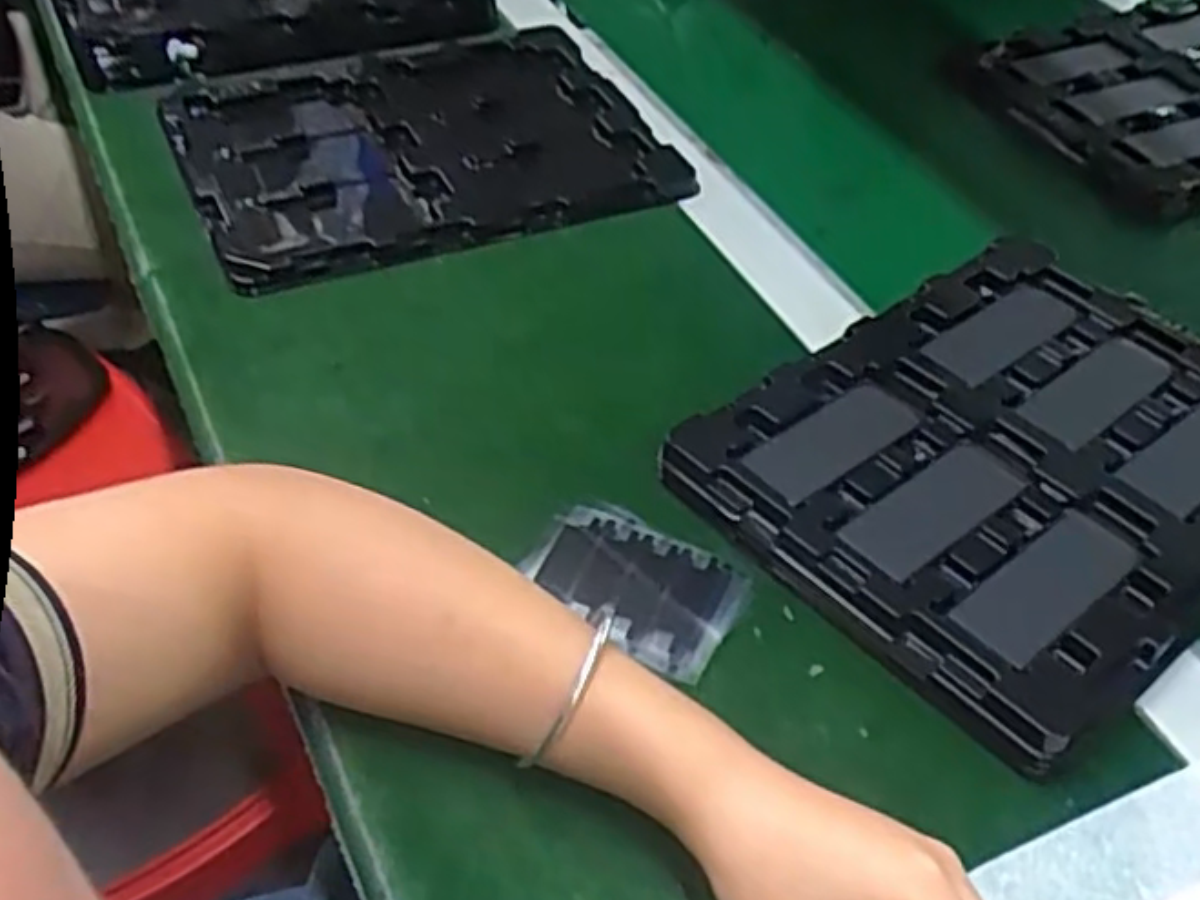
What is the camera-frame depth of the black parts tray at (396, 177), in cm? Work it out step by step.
Opposite edges: (189, 198), (630, 103)
True size across the line of sight ≈ 28.6 cm
Size in the image = √((630 − 189)² + (198 − 103)²) = 451 px
Focal length ≈ 1100 px
Distance from the camera = focal length × true size ÷ size in the image = 1100 × 28.6 ÷ 451 = 69.8 cm
